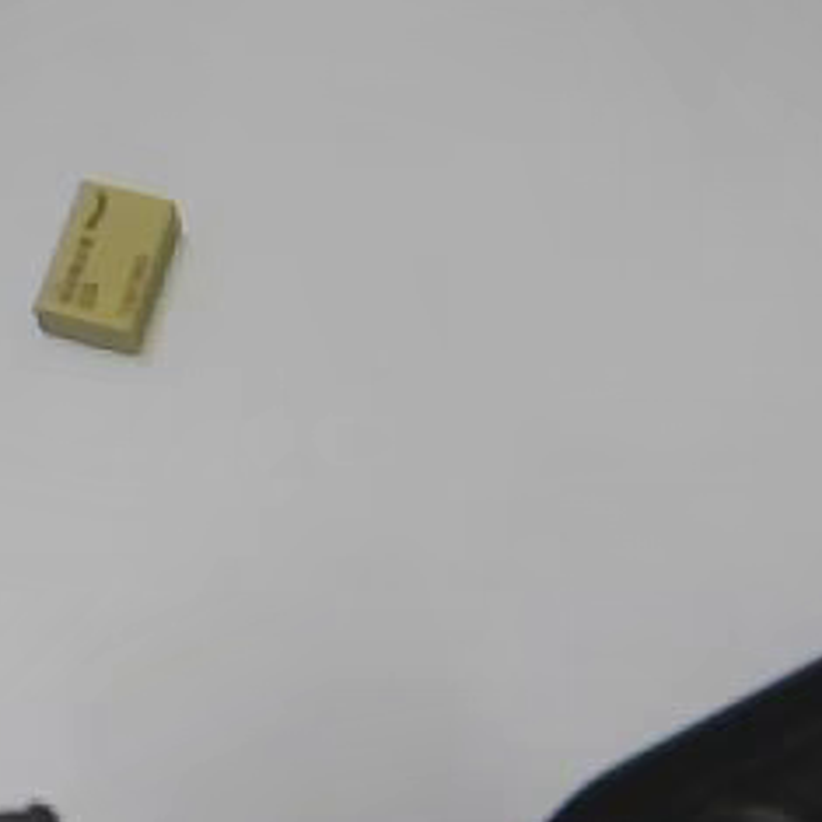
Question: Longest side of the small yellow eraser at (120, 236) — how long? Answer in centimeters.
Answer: It measures roughly 3.4 cm.

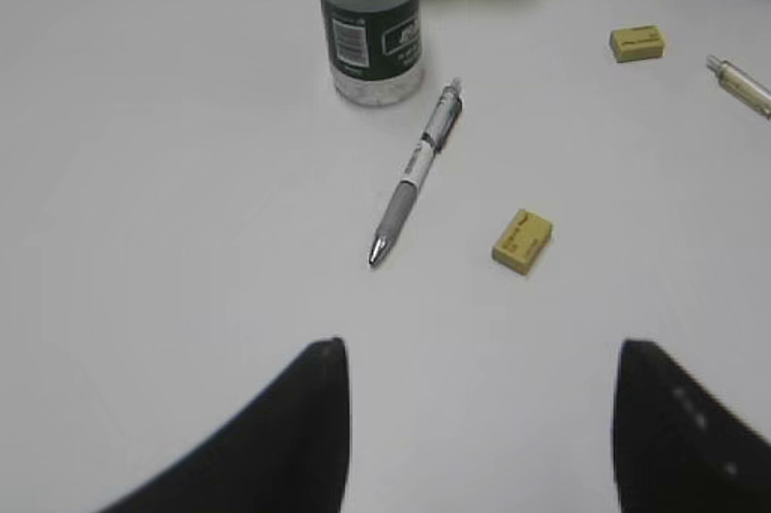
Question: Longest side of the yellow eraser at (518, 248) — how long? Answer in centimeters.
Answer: It measures roughly 3.4 cm.

